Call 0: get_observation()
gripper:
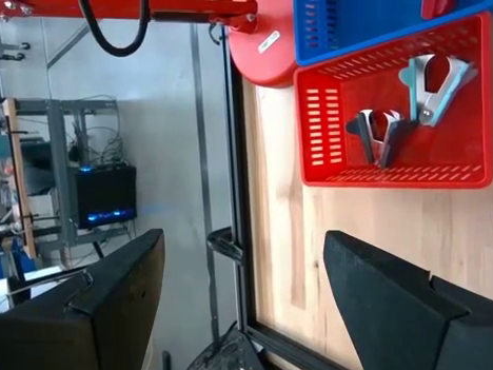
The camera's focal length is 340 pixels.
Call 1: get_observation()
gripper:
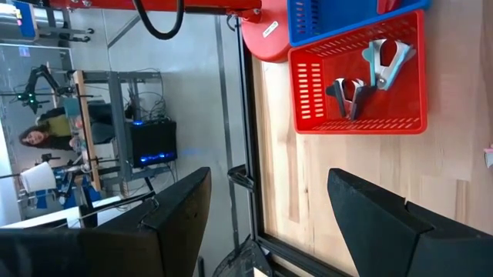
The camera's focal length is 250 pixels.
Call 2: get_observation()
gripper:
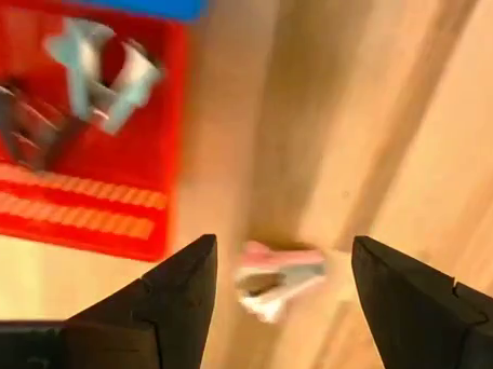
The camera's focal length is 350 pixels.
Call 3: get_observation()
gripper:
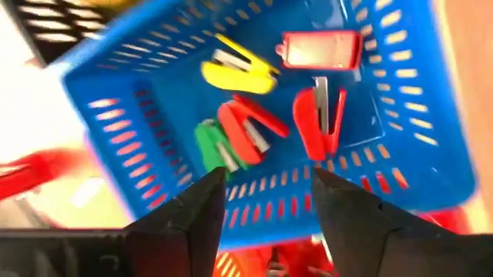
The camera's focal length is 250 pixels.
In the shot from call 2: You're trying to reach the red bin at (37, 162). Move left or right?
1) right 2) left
2) left
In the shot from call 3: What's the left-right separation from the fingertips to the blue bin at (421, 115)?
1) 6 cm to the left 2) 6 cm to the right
2) 6 cm to the right
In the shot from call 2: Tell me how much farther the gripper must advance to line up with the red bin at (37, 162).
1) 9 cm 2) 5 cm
1) 9 cm
